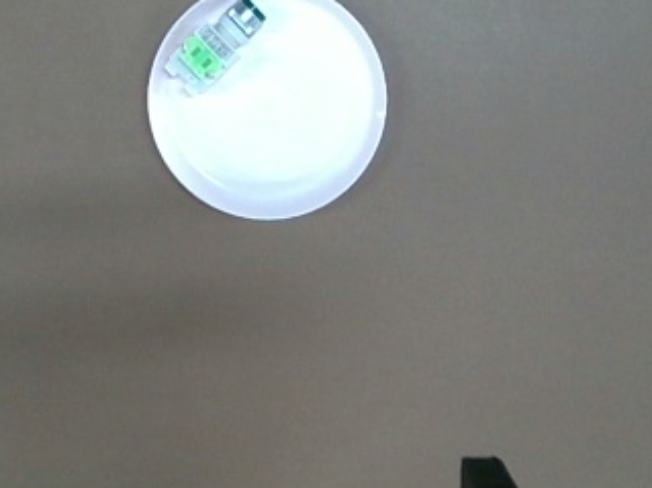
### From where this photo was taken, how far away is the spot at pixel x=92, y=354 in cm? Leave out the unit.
65

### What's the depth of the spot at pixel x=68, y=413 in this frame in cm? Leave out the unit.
66

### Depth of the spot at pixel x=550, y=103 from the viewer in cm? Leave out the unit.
63

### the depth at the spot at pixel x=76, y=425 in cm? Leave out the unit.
66

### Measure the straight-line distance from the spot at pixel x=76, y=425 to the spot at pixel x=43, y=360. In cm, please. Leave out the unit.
6

